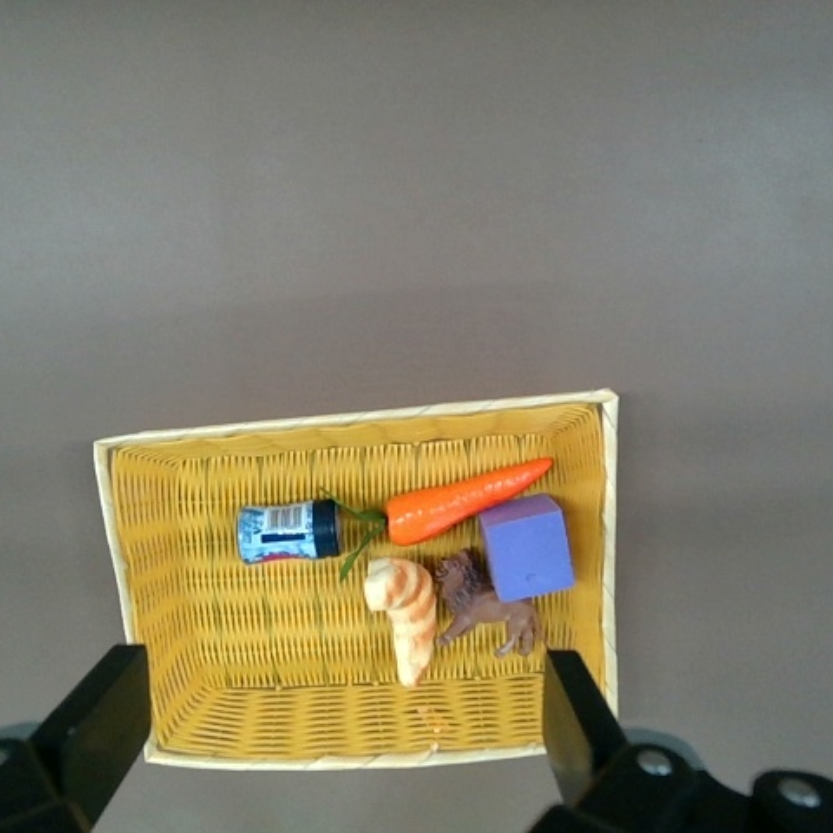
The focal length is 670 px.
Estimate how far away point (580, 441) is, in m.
0.517
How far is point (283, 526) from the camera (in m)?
0.523
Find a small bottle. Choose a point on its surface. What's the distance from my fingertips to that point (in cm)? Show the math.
Where the fingertips would meet: pixel (354, 663), depth: about 16.4 cm
Small bottle: pixel (295, 530), depth: about 52.2 cm
Ahead = object depth - fingertip depth = 52.2 - 16.4 = 35.8 cm
Right of the fingertips: about -6.9 cm
Down from the fingertips: about 2.6 cm
Distance = sqrt(ahead^2 + right^2 + down^2) = sqrt(35.8^2 + (-6.9)^2 + 2.6^2) = 36.6 cm
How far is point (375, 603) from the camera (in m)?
0.495
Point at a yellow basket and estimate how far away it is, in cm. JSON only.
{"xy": [273, 660], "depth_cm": 58.9}
